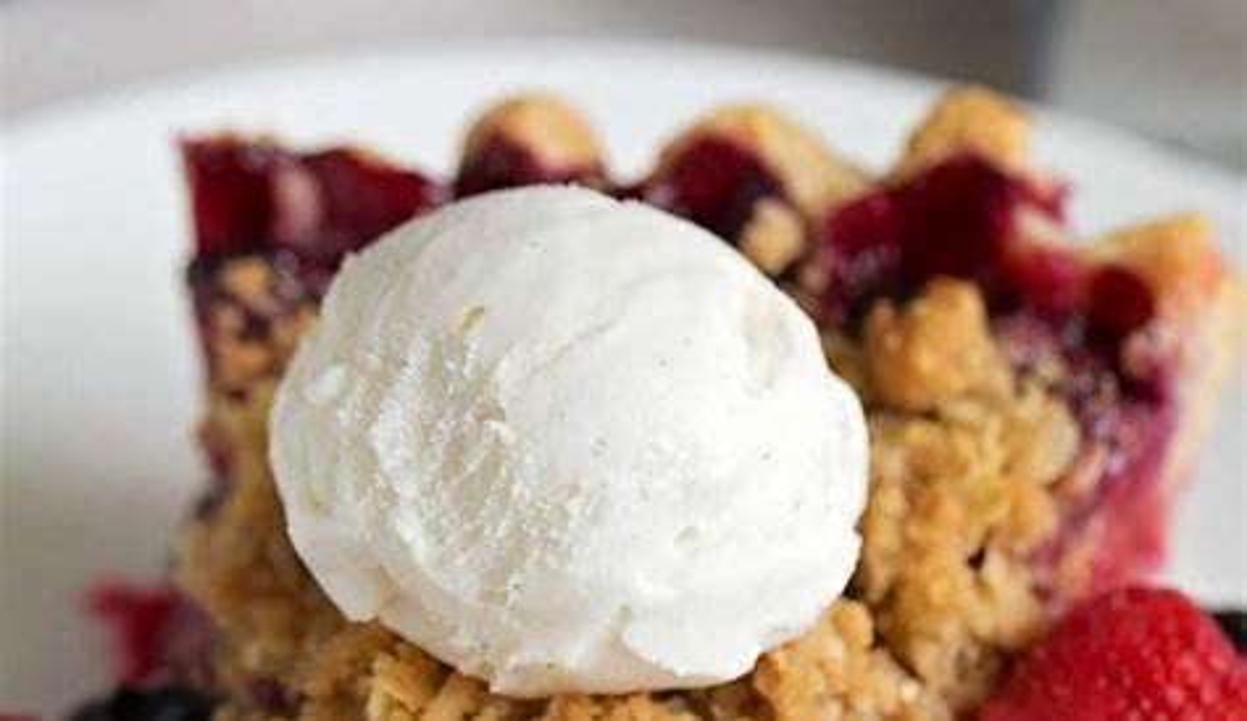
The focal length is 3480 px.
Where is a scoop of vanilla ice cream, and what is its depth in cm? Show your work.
Position in the image: (572, 446)
Endpoints: (288, 377), (856, 519)
Size in pixels = sqrt((856 - 288)^2 + (519 - 377)^2) = 585 px
Actual size ≈ 5.5 cm
Distance = focal length * actual size / size in pixels = 3480 * 5.5 / 585 = 32.7 cm
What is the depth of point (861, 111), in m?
0.482
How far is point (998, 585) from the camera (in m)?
0.360
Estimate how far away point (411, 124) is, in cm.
48.2
